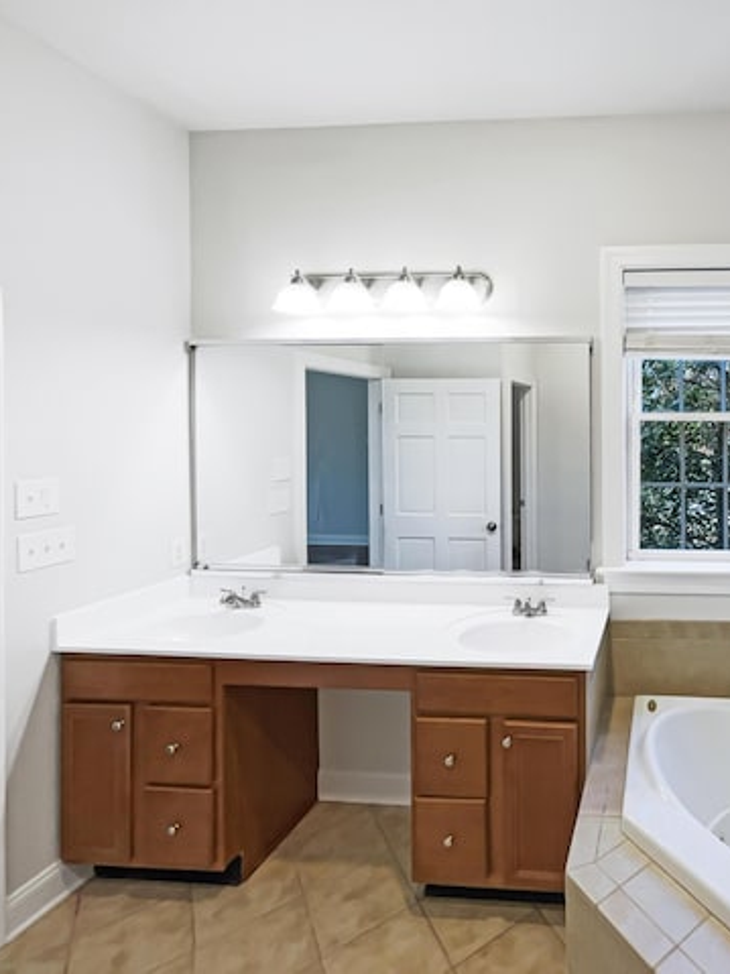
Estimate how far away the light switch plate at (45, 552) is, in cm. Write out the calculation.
Edges: (16, 554), (74, 544)
Actual size ≈ 17.4 cm
Size in pixels = √((74 − 16)² + (554 − 544)²) = 59 px
Focal length ≈ 890 px
Distance = focal length × actual size ÷ size in pixels = 890 × 17.4 ÷ 59 = 262.5 cm
